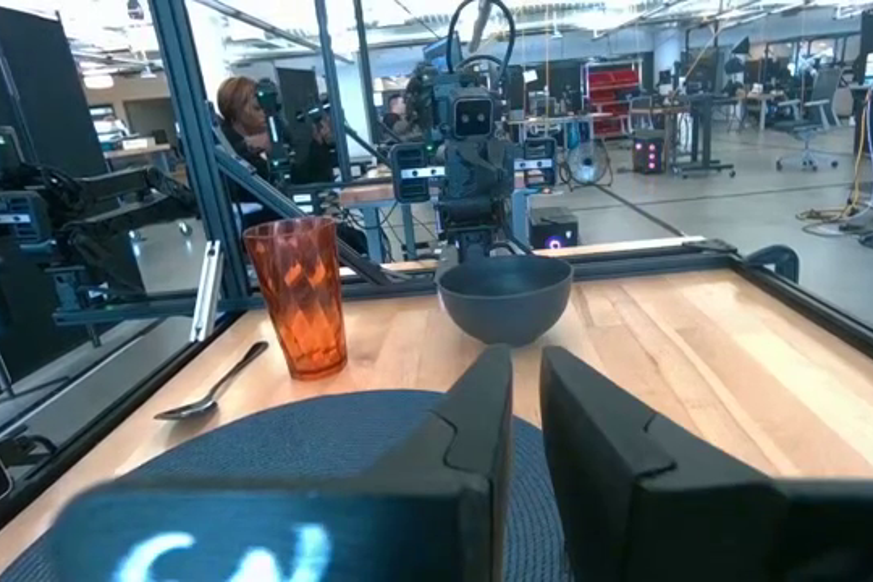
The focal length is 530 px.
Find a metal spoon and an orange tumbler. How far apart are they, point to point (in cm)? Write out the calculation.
Metal spoon: pixel (210, 396), depth ≈ 51.8 cm
Orange tumbler: pixel (295, 296), depth ≈ 52.8 cm
Difference in the image plane ≈ 12.7 cm
Depth difference = 52.8 - 51.8 = 1.0 cm
Total distance = √(difference in the image plane² + depth difference²) = √(12.7² + 1.0²) = 12.7 cm
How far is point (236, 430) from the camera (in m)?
0.467
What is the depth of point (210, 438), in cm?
45.9
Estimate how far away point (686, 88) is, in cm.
421.3
